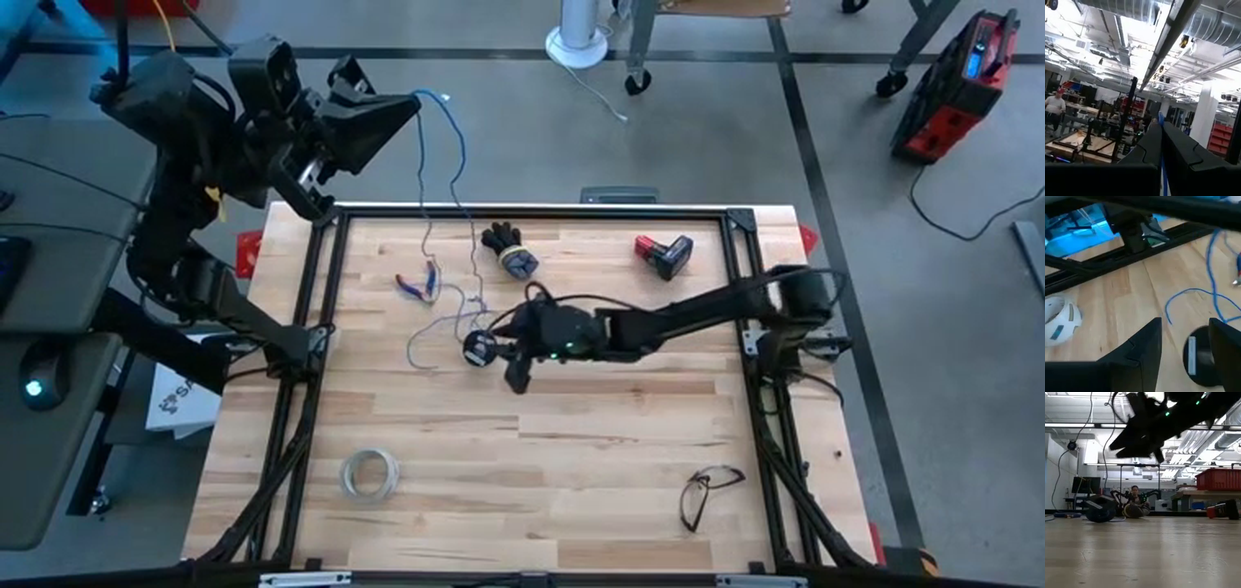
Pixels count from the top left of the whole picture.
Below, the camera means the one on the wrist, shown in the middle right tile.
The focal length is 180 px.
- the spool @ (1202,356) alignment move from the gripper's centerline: 3.4 centimeters right, 10.9 centimeters down
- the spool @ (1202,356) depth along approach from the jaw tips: 10.1 centimeters
